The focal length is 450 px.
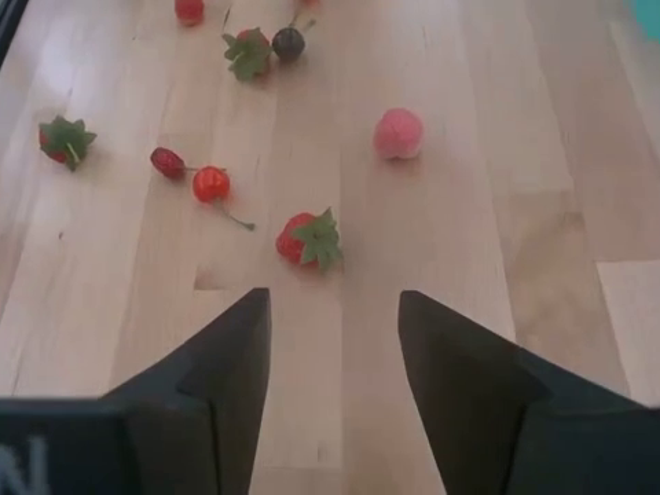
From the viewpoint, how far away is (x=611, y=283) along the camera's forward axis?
25.1cm

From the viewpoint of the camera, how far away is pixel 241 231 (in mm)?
291

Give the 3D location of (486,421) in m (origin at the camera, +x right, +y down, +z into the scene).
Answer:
(0.024, 0.027, 0.071)

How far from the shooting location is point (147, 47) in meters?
0.382

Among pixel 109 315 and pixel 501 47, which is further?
pixel 501 47

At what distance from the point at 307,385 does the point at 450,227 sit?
0.413ft

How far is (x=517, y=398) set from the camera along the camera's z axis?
0.063 metres

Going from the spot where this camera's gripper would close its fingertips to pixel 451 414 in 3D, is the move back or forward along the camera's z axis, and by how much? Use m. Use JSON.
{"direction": "back", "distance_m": 0.029}

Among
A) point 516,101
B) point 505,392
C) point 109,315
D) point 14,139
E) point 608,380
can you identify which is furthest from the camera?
point 14,139

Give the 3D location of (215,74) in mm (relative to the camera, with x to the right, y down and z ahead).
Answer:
(-94, -141, 356)

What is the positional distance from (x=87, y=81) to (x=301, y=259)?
0.907 ft

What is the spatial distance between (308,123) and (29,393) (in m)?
0.257

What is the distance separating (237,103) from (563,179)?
0.231m

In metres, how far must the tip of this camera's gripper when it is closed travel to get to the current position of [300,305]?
0.158

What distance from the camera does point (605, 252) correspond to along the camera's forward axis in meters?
0.259

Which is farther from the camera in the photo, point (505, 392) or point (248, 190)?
point (248, 190)

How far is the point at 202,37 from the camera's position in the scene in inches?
14.85

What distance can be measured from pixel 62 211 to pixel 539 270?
0.325 m

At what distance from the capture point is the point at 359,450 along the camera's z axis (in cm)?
22.9

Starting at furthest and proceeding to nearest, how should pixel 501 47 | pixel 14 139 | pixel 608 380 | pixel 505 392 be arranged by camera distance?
pixel 14 139 → pixel 501 47 → pixel 608 380 → pixel 505 392

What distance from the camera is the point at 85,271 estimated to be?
0.961 ft

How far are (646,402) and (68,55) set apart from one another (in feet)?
1.632

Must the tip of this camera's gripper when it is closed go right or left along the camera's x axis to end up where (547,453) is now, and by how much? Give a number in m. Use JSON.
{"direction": "right", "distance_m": 0.025}

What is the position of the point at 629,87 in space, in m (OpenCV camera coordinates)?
(0.193, -0.104, 0.303)

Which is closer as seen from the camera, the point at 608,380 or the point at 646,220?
the point at 608,380

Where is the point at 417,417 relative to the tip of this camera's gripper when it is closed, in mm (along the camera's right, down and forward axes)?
(43, 69, 123)

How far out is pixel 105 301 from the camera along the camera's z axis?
11.09 inches
